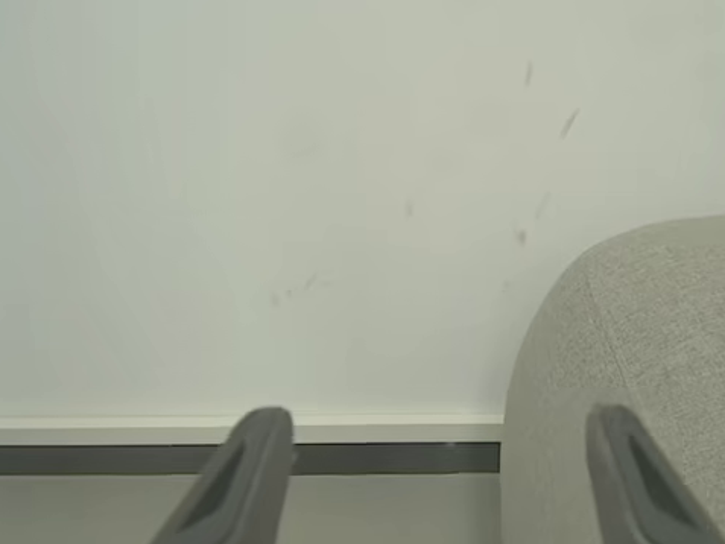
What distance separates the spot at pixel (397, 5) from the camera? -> 53.7cm.
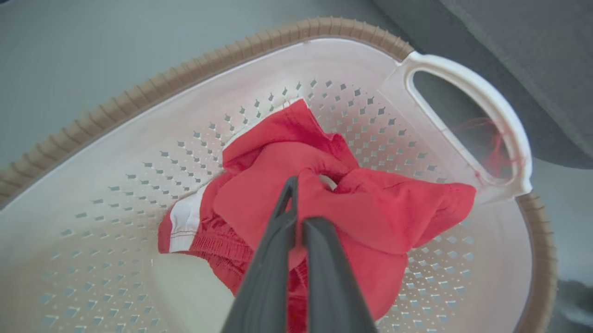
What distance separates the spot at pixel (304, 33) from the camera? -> 14.5cm.
